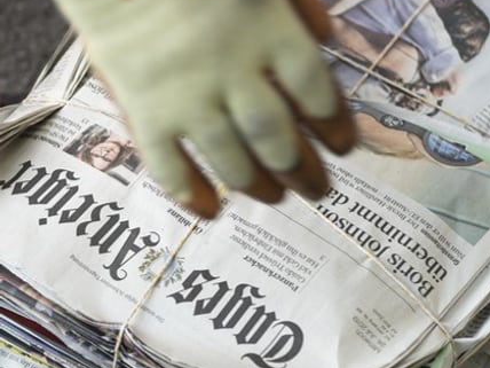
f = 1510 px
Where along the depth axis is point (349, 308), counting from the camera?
32.5 inches
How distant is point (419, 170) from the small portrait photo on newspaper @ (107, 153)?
7.3 inches
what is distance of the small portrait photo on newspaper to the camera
35.1 inches
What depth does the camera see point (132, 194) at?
34.4 inches
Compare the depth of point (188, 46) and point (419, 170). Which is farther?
point (419, 170)
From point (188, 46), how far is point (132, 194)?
9.4 inches
